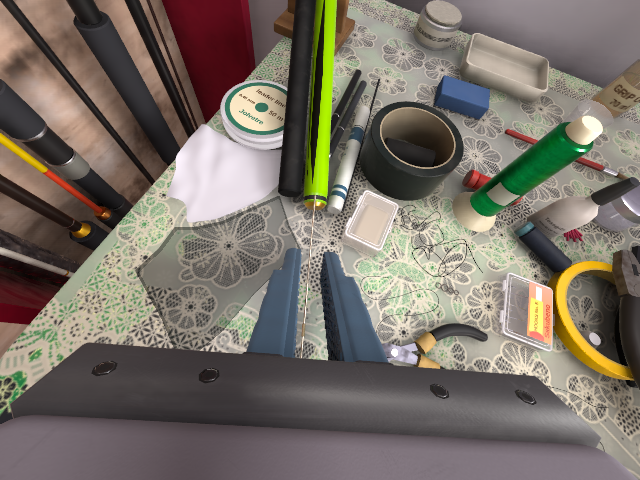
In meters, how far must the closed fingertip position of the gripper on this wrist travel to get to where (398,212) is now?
0.114

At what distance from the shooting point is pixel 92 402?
0.179ft

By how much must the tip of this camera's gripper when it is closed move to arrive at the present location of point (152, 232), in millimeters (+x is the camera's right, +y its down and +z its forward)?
(-138, -26, 24)

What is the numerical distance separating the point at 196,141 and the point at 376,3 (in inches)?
14.08

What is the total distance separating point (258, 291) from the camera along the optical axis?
22.3 centimetres

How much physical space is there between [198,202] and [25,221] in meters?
0.277

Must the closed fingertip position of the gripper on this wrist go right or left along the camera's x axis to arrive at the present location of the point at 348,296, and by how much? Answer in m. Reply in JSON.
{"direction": "right", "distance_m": 0.022}

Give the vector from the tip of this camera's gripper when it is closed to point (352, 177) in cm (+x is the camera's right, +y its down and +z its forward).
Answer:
(4.0, -8.3, 6.6)

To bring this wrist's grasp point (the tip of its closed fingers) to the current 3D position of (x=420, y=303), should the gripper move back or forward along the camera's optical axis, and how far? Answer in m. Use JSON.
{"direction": "forward", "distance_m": 0.027}

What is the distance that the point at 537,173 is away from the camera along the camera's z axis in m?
0.199

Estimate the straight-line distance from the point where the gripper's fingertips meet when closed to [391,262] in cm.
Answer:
8.3

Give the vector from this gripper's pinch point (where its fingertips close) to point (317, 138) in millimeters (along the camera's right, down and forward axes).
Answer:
(5, -113, 39)

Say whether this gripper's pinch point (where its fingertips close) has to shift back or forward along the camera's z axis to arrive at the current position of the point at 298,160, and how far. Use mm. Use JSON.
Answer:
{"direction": "forward", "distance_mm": 39}

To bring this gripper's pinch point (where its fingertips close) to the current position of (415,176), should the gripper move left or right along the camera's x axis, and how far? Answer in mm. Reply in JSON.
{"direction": "right", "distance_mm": 91}

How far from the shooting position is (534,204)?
291mm

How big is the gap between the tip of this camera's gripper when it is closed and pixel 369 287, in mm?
62

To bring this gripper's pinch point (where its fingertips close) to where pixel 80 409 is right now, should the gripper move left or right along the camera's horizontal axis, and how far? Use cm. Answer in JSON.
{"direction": "left", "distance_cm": 4.1}

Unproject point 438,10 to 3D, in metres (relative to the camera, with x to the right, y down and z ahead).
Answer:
(0.156, -0.303, 0.353)

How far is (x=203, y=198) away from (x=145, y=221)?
2.04 inches

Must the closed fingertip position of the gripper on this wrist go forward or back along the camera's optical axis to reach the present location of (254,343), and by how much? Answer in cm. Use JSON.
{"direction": "back", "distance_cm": 11.4}
